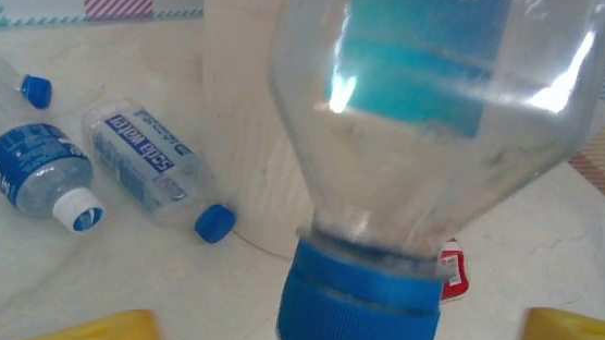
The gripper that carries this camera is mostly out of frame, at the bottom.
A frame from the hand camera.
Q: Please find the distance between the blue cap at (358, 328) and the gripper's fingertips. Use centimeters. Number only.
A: 1.9
